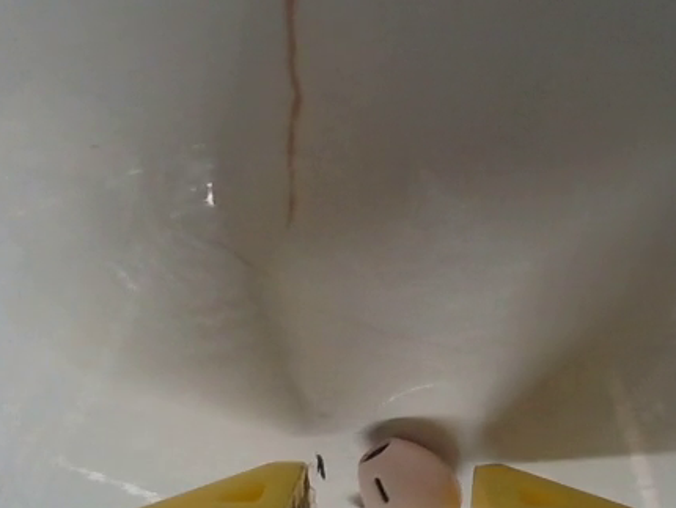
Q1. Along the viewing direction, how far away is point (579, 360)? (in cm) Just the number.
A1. 7.4

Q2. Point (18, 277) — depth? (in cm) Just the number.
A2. 8.3

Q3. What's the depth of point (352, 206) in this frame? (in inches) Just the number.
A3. 2.5

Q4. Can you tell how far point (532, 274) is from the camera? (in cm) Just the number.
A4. 6.6

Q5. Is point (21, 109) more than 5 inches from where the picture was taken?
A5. nope

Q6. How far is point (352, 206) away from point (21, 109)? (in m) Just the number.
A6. 0.034

